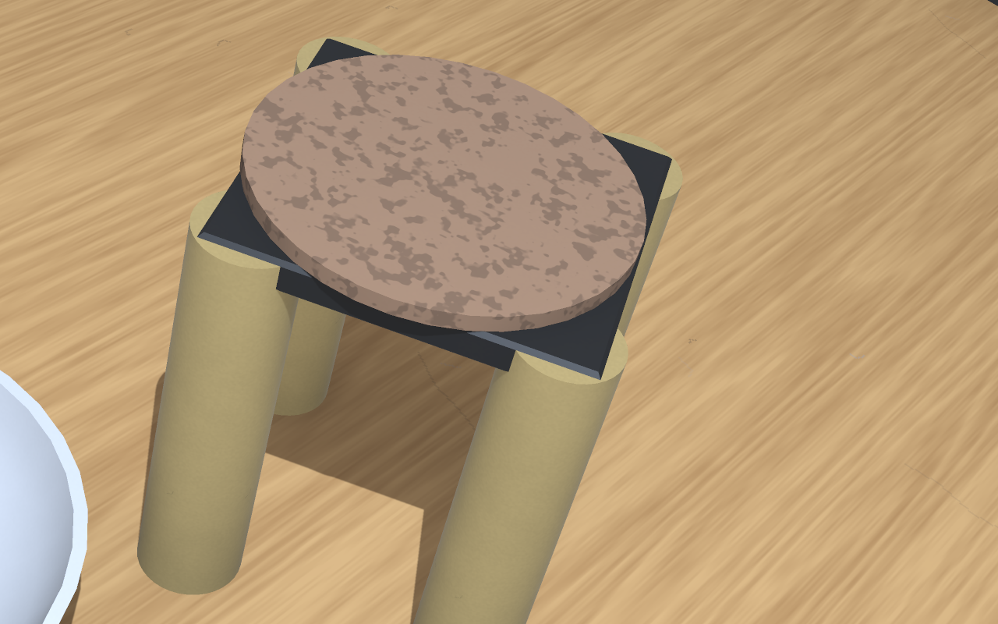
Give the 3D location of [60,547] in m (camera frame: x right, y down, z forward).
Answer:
(-0.094, 0.050, 0.393)

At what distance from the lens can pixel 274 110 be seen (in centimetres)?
39.1

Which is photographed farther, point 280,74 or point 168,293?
point 280,74

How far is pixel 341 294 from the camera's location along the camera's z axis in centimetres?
36.2

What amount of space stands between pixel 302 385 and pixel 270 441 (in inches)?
0.64

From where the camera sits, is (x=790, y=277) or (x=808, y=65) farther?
(x=808, y=65)

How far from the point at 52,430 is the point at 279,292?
0.076 metres

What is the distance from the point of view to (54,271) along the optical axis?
0.494m

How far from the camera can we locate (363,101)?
0.401 m

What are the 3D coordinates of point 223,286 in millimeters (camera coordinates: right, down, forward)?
(-54, -5, 363)

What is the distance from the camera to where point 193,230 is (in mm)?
364

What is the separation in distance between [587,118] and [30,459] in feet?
0.840

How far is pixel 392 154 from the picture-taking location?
15.31 inches

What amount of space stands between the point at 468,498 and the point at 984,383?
0.737ft

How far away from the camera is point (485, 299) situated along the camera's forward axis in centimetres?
36.1

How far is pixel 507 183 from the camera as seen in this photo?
39.1cm

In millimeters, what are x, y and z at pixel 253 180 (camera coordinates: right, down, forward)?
(-50, -27, 371)

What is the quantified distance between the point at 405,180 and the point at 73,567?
0.348 ft

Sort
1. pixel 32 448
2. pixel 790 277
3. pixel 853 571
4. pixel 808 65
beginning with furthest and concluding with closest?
pixel 808 65 > pixel 790 277 > pixel 853 571 > pixel 32 448

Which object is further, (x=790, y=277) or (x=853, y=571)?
(x=790, y=277)

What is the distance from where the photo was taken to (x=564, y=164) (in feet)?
1.314

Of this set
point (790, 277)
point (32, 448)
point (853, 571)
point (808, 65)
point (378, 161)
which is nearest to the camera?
point (378, 161)

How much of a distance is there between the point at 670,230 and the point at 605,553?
0.460 ft
